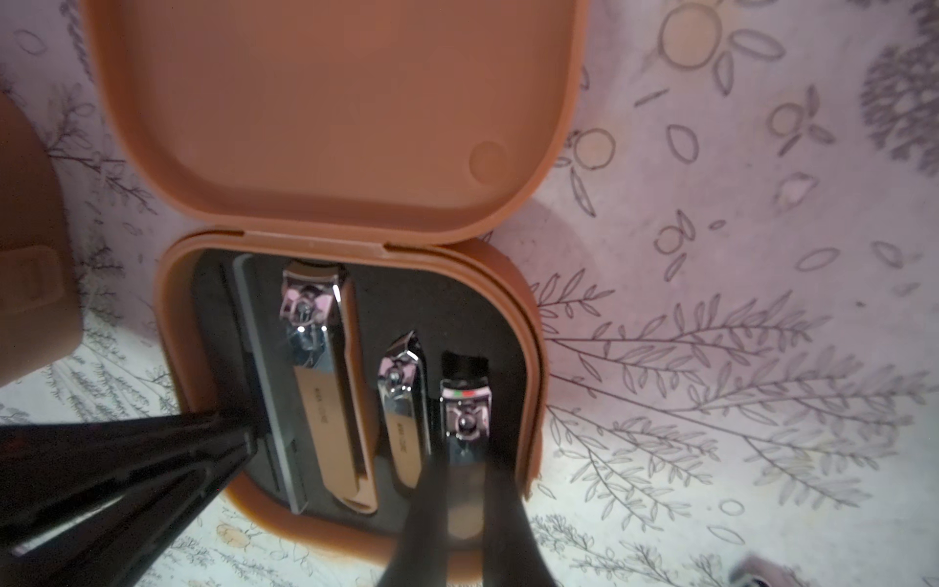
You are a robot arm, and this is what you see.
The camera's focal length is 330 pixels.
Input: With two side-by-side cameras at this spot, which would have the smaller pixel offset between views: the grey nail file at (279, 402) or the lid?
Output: the grey nail file
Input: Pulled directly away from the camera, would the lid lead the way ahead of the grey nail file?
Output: no
